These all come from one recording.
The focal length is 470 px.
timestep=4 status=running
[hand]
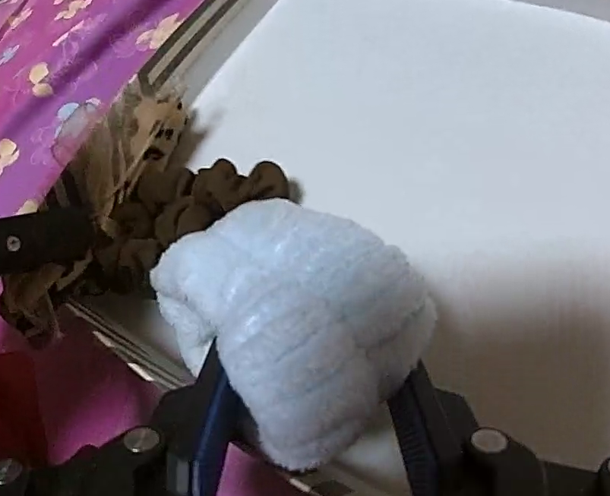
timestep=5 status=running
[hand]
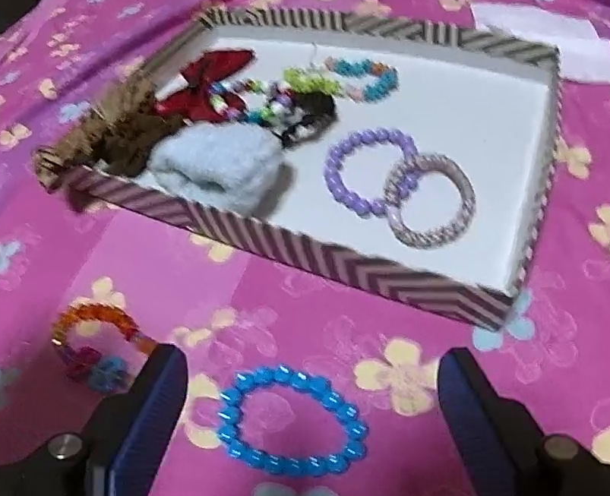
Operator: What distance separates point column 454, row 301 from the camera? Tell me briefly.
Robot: 20.4cm from the camera.
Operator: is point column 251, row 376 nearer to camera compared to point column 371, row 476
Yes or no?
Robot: no
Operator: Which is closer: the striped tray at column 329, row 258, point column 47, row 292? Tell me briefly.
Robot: The closer one is the striped tray at column 329, row 258.
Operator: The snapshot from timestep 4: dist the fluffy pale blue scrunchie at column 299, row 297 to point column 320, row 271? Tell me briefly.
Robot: I'd say 0.8cm.
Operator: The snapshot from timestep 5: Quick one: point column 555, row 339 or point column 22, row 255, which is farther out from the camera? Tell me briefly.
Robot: Point column 22, row 255 is deeper.
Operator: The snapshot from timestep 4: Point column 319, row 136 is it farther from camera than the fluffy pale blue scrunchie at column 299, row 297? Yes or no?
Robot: yes
